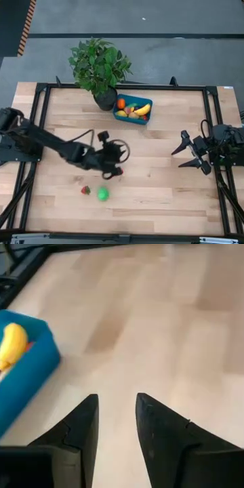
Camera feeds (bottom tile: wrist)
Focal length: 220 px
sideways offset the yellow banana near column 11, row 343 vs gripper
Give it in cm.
Left 12.6 centimeters
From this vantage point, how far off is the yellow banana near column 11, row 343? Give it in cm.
About 30.9 centimeters
